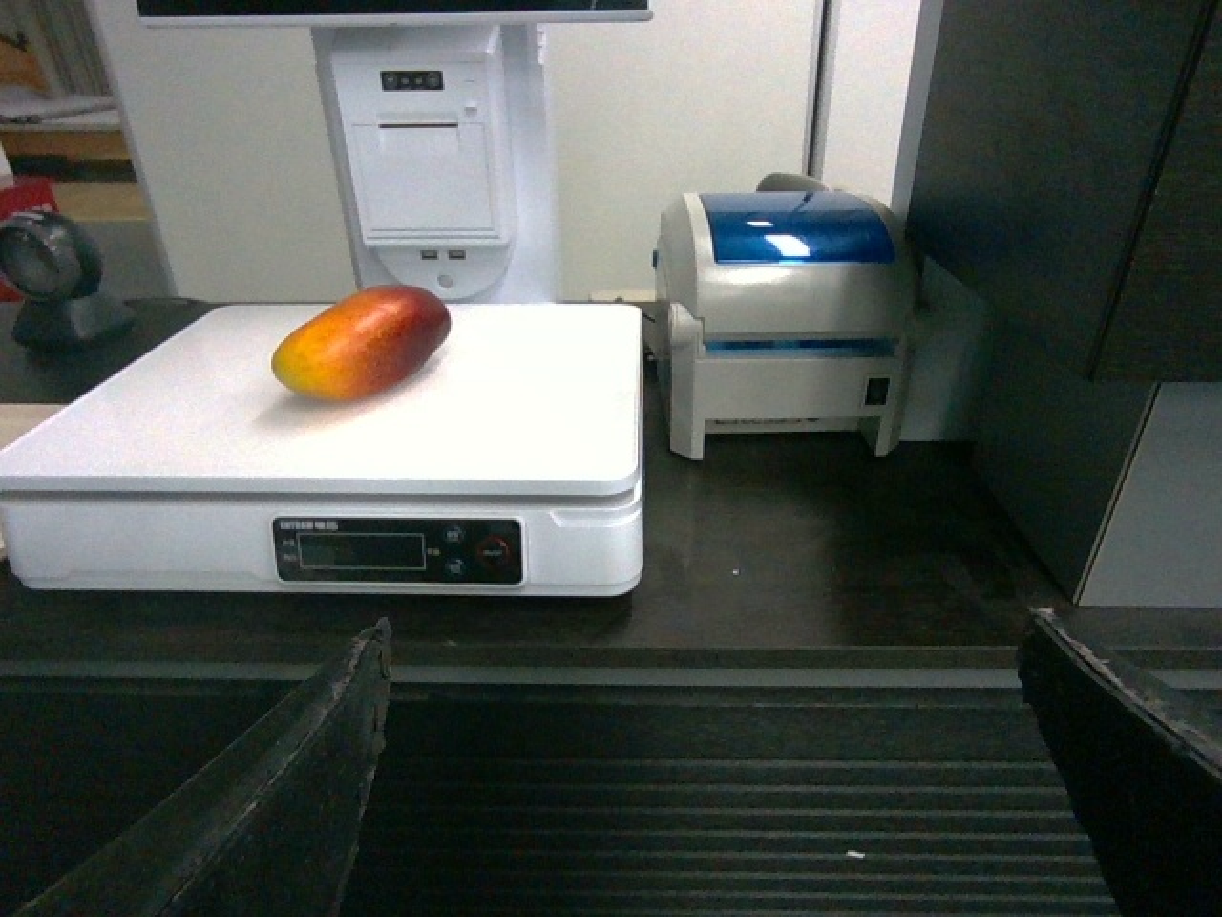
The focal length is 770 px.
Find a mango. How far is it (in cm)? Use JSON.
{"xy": [361, 344], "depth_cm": 44.6}
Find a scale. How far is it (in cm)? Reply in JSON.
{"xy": [382, 430], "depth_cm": 43.5}
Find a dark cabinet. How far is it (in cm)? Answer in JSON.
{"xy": [1072, 266], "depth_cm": 32.1}
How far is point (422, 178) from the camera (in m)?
0.620
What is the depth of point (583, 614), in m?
0.431
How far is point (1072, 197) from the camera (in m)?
0.322
